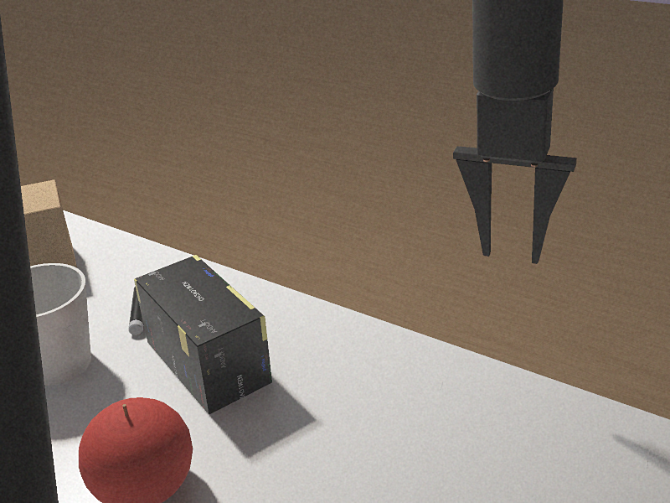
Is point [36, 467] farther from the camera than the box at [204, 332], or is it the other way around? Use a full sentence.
Comparing point [36, 467] with the box at [204, 332], the object at greater depth is the box at [204, 332].
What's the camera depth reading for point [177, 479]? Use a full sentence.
Relative to the camera, point [177, 479] sits at a depth of 53.4 centimeters.
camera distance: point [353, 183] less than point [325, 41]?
Yes.
